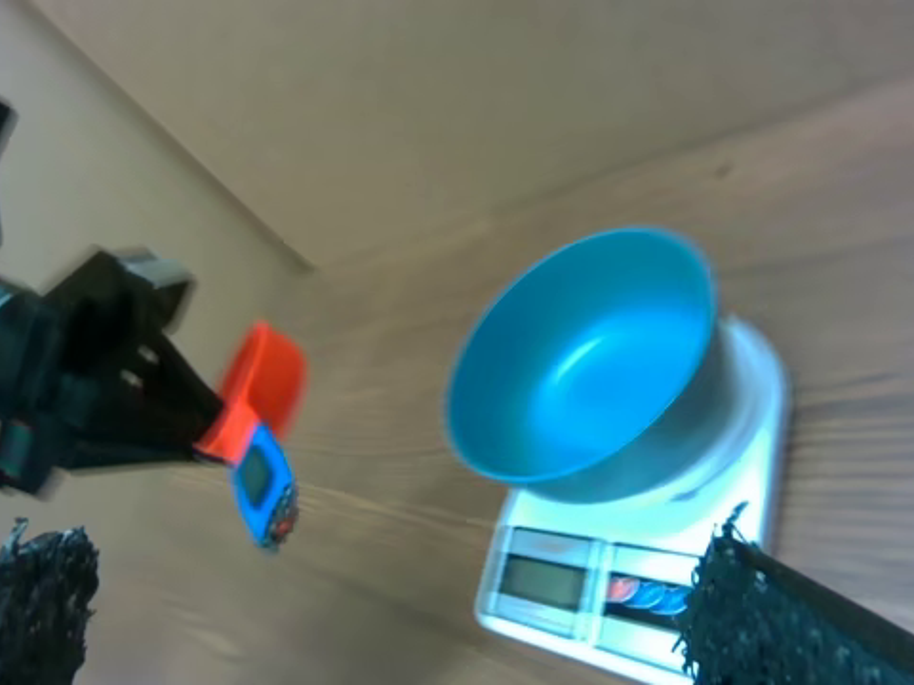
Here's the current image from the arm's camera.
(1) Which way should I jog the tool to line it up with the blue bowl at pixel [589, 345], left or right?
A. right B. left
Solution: A
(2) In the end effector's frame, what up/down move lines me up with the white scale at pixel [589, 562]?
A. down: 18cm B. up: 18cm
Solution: A
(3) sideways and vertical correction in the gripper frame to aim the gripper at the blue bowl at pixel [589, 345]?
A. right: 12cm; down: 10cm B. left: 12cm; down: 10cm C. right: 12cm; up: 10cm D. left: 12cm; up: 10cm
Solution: A
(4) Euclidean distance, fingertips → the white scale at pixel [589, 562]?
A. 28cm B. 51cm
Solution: A
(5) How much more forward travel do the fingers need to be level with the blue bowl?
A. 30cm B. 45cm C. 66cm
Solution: A
